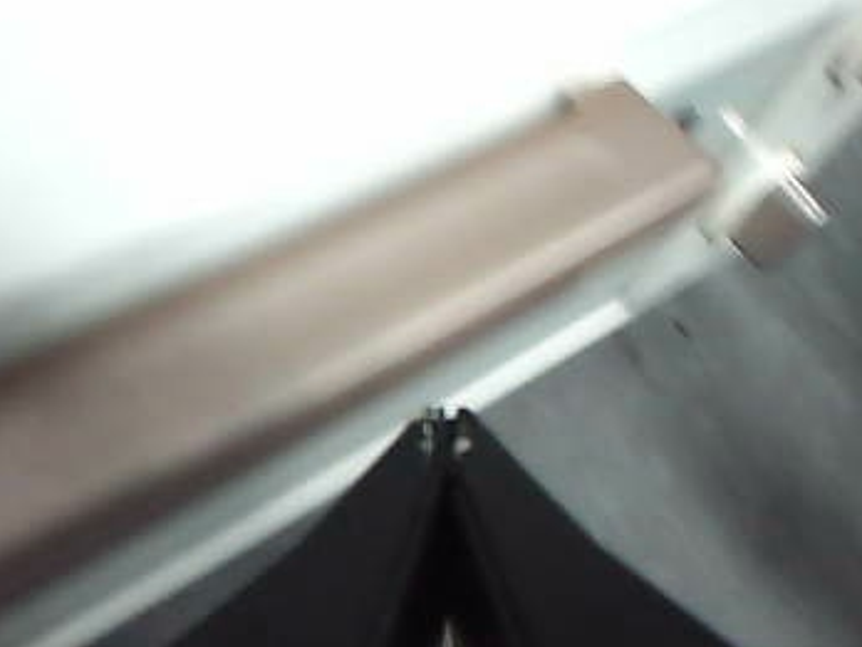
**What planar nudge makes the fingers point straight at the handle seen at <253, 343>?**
Jog 1.1 inches left and 0.1 inches up.

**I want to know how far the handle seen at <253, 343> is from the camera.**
About 6.0 inches from the camera.

